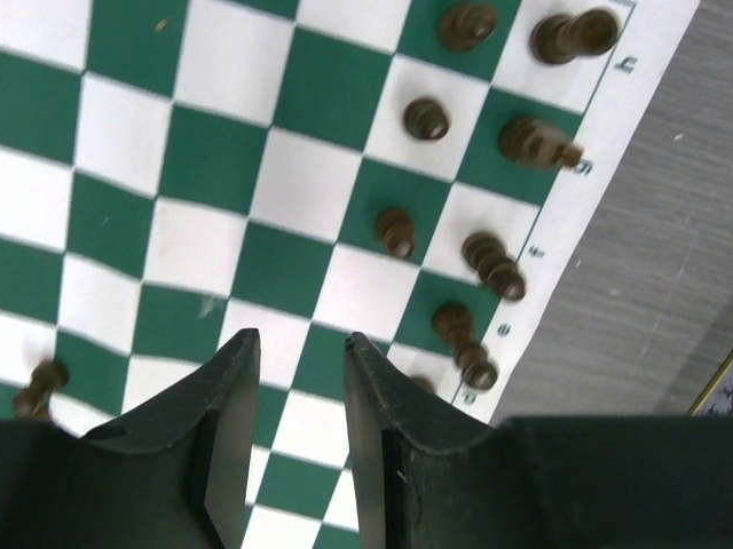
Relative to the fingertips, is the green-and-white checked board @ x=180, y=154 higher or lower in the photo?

Higher.

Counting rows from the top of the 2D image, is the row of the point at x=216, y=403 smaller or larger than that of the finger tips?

Larger.

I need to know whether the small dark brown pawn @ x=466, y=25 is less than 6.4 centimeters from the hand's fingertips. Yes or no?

No.

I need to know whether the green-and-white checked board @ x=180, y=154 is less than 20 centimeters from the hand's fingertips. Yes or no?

Yes.

